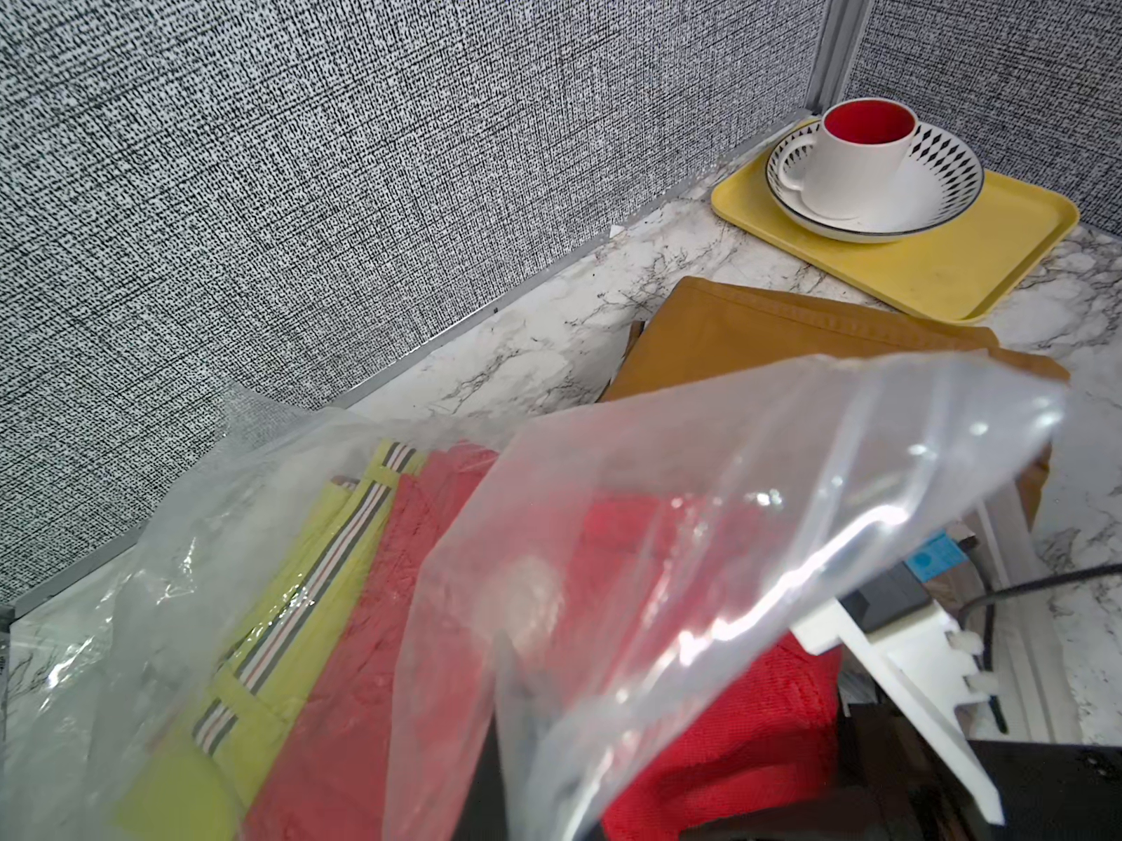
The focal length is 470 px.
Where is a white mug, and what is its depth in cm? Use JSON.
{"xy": [866, 132], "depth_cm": 49.0}
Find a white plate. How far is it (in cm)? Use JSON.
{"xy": [941, 176], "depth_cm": 50.3}
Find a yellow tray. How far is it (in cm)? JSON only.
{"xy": [946, 272], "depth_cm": 46.2}
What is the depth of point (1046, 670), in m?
0.30
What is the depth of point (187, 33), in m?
0.32
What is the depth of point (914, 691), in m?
0.16
